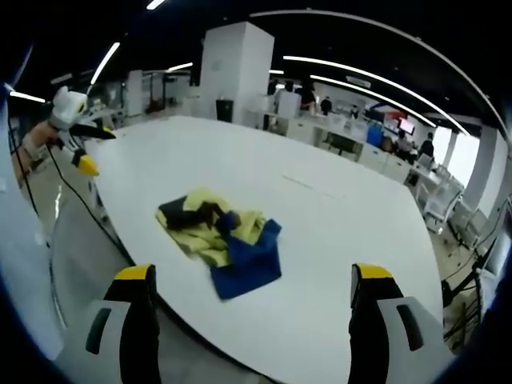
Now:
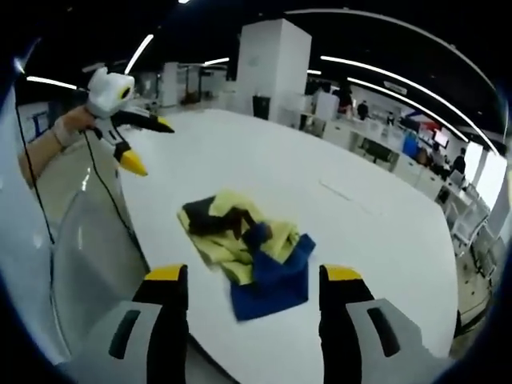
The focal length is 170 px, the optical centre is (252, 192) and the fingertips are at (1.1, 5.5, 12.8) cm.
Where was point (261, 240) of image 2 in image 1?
[231, 227]
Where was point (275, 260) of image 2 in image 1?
[246, 243]
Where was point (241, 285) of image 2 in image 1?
[218, 267]
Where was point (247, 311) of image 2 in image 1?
[228, 290]
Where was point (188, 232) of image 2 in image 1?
[166, 229]
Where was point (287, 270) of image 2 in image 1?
[257, 250]
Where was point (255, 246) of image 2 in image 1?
[226, 232]
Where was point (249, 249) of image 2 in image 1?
[222, 236]
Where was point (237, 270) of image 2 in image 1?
[214, 255]
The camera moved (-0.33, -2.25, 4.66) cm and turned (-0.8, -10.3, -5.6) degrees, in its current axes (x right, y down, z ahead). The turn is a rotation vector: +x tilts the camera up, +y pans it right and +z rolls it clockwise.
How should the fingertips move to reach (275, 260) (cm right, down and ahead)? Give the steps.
Match in image 1: (246, 243)
Lens distortion: too large to triangulate
Depth by eye ≈ 27.7 cm
Right of the camera ≈ 4.0 cm
Down from the camera ≈ 11.9 cm
From the fingertips = (right, down, depth) - fingertips = (4.0, 11.9, 27.7) - (1.1, 5.5, 12.8) = (2.9, 6.4, 14.9) cm
Between the fingers? no
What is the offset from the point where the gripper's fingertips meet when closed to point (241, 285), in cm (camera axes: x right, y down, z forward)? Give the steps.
Match in image 1: (218, 267)
Lens distortion: too large to triangulate
Depth by eye ≈ 24.8 cm
Right of the camera ≈ -1.9 cm
Down from the camera ≈ 15.2 cm
From the fingertips = (right, down, depth) - fingertips = (-1.9, 15.2, 24.8) - (1.1, 5.5, 12.8) = (-3.0, 9.7, 12.0) cm
Between the fingers? no
